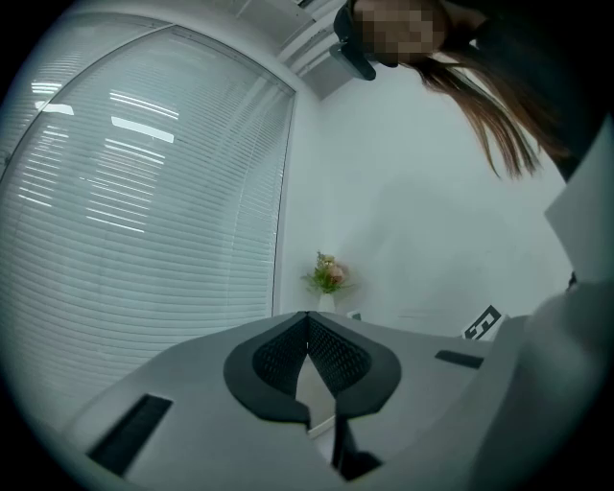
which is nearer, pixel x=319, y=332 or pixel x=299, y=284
Pixel x=319, y=332

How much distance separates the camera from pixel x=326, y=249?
74.3 cm

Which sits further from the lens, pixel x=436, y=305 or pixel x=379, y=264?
Pixel x=379, y=264

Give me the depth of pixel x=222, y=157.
43.9 cm

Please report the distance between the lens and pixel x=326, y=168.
85.1 cm

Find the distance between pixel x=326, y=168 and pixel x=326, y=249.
52.2 cm

